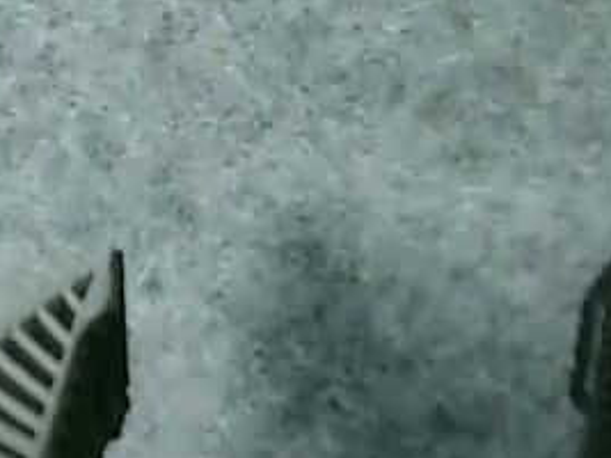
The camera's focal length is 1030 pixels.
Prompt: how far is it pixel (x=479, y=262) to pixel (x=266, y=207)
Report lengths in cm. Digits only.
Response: 3.2

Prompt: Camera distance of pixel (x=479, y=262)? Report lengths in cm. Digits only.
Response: 15.1

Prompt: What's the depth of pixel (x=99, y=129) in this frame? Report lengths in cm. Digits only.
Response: 16.2

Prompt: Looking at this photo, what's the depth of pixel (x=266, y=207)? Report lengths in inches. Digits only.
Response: 6.2

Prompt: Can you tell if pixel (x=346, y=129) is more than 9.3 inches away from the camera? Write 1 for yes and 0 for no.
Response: 0

